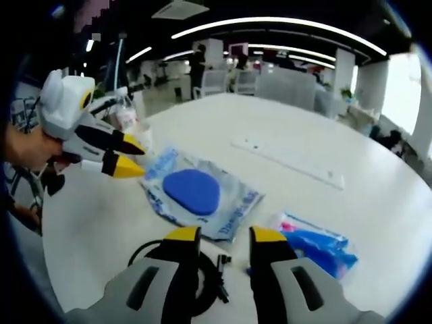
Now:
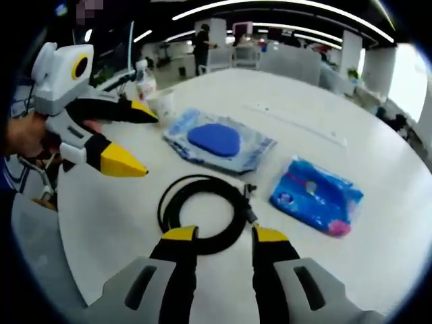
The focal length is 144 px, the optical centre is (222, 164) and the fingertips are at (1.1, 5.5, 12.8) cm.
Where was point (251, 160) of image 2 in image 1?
[229, 224]
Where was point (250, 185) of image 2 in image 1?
[225, 256]
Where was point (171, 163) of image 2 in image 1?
[143, 216]
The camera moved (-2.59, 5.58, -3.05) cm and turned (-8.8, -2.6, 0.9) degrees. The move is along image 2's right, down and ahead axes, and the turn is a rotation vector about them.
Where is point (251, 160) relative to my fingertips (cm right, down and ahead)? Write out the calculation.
In image 1: (229, 224)
Lens distortion: too large to triangulate
Estimated depth ≈ 21.3 cm
Right of the camera = (x − centre x) × depth / focal length = (251 − 222) × 21.3 / 144 = 4.3 cm
Down from the camera = (y − centre y) × depth / focal length = (160 − 164) × 21.3 / 144 = -0.6 cm
Offset = (right, down, depth) − fingertips = (4.3, -0.6, 21.3) − (1.1, 5.5, 12.8) = (3.2, -6.1, 8.5) cm
Between the fingers? no
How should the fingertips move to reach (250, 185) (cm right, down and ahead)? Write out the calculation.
In image 1: (225, 256)
Lens distortion: too large to triangulate
Estimated depth ≈ 18.5 cm
Right of the camera = (x − centre x) × depth / focal length = (250 − 222) × 18.5 / 144 = 3.6 cm
Down from the camera = (y − centre y) × depth / focal length = (185 − 164) × 18.5 / 144 = 2.7 cm
Offset = (right, down, depth) − fingertips = (3.6, 2.7, 18.5) − (1.1, 5.5, 12.8) = (2.5, -2.8, 5.7) cm
Between the fingers? no
